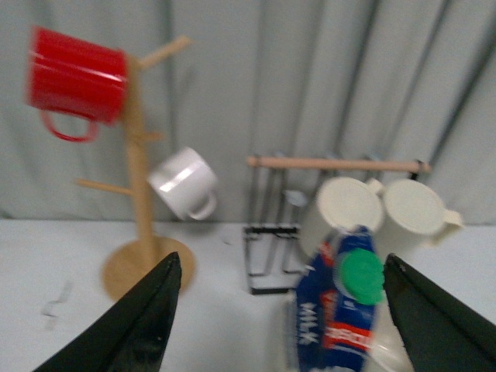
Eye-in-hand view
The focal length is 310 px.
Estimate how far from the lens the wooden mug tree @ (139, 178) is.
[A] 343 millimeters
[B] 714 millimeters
[A] 343 millimeters
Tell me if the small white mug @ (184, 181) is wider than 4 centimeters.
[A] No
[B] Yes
[B] Yes
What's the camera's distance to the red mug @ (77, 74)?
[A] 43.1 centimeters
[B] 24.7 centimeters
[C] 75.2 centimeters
[B] 24.7 centimeters
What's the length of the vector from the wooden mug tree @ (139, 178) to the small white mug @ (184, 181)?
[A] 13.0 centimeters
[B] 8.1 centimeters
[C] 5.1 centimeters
[C] 5.1 centimeters
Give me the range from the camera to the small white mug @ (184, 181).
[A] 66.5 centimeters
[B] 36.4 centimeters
[B] 36.4 centimeters
